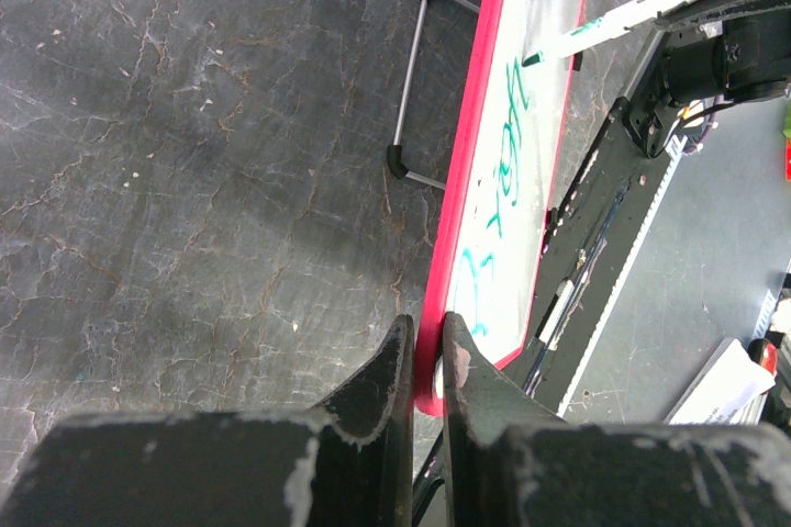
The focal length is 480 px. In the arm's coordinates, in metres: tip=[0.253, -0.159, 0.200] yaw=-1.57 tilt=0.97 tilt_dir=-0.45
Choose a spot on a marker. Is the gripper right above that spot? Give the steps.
Marker: at (613, 24)
Spot straight below the gripper: (271, 283)
Gap right in the picture ~ 0.078 m
Gap up in the picture ~ 0.108 m
Picture right, in the arm's axes = (cos(yaw), sin(yaw)) = (cos(-1.57), sin(-1.57)) = (0.001, -1.000)
Picture up, in the arm's axes = (-sin(yaw), cos(yaw)) = (1.000, 0.001)
Move = gap right * picture right + gap up * picture up = 0.078 * (0.001, -1.000) + 0.108 * (1.000, 0.001) = (0.108, -0.078) m
Target = tip + move = (0.253, -0.159) + (0.108, -0.078) = (0.361, -0.237) m
Distance to move = sqrt(0.108**2 + (-0.078)**2) = 0.133 m
Lined up (within 0.02 m)? 0.133 >= 0.02, so no
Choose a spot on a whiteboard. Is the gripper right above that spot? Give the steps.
Whiteboard: at (477, 291)
Spot straight below the gripper: (271, 283)
Gap right in the picture ~ 0.023 m
Gap up in the picture ~ 0.008 m
Picture right, in the arm's axes = (cos(yaw), sin(yaw)) = (cos(-1.57), sin(-1.57)) = (0.001, -1.000)
Picture up, in the arm's axes = (-sin(yaw), cos(yaw)) = (1.000, 0.001)
Move = gap right * picture right + gap up * picture up = 0.023 * (0.001, -1.000) + 0.008 * (1.000, 0.001) = (0.008, -0.023) m
Target = tip + move = (0.253, -0.159) + (0.008, -0.023) = (0.261, -0.182) m
Distance to move = sqrt(0.008**2 + (-0.023)**2) = 0.024 m
Lined up (within 0.02 m)? 0.024 >= 0.02, so no
